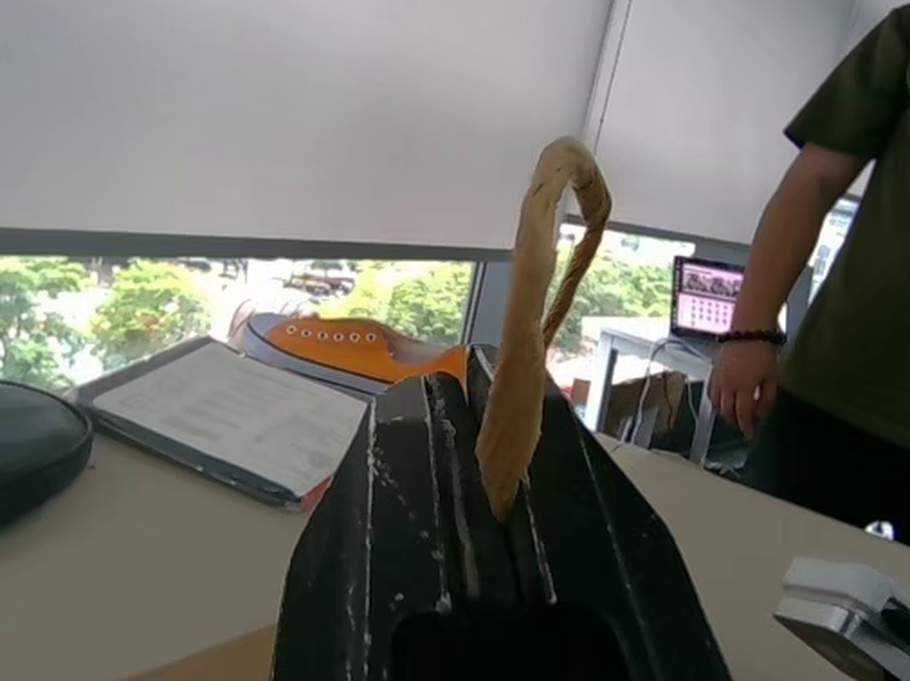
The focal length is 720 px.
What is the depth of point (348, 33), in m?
0.947
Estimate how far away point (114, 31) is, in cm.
72.7
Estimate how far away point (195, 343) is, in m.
0.686
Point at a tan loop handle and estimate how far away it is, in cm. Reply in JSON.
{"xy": [509, 433], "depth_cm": 6.5}
